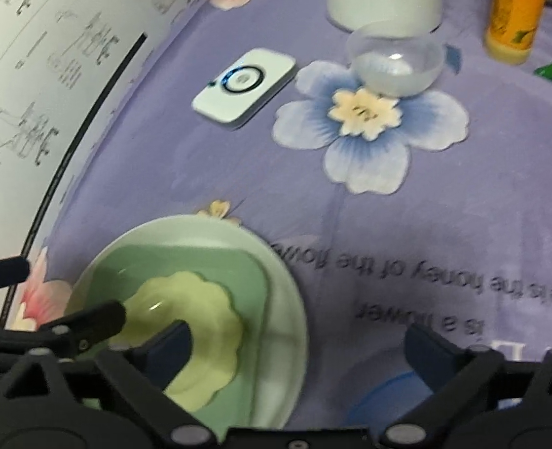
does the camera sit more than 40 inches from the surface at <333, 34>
nope
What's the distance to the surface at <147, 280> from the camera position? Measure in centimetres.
The surface at <147, 280> sits about 25.4 centimetres away.
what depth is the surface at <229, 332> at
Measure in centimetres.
About 22.4 centimetres.
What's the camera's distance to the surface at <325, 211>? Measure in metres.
About 0.268 metres from the camera.
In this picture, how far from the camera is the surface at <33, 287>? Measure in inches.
Depth: 11.4 inches.
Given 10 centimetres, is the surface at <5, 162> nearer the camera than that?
nope
